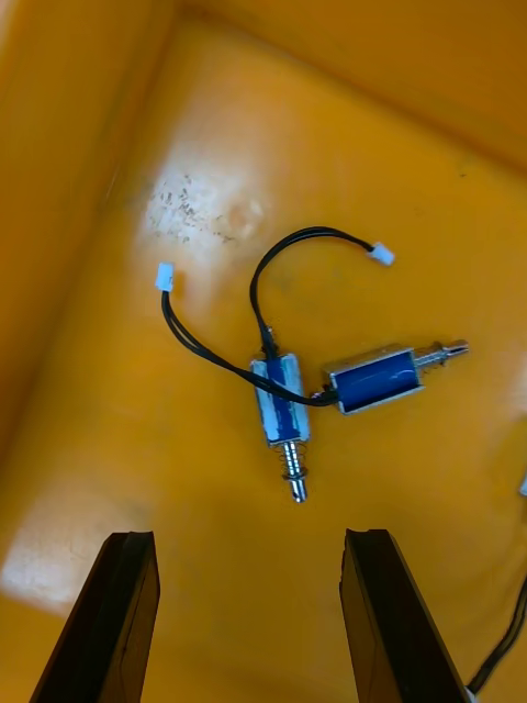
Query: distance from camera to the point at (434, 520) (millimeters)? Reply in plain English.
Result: In camera coordinates, the point at (434, 520) has a depth of 163mm.
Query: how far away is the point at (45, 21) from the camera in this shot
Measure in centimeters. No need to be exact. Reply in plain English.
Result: From the viewpoint of this photo, the point at (45, 21) is 9cm away.
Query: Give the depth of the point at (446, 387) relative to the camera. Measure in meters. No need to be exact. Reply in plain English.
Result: From the lens, the point at (446, 387) is about 0.16m away.
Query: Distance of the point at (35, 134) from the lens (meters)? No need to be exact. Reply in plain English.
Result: The camera is separated from the point at (35, 134) by 0.10m.
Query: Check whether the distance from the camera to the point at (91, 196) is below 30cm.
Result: yep
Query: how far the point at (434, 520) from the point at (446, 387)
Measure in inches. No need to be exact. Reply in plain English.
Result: A string stretched from the point at (434, 520) to the point at (446, 387) would measure 2in.
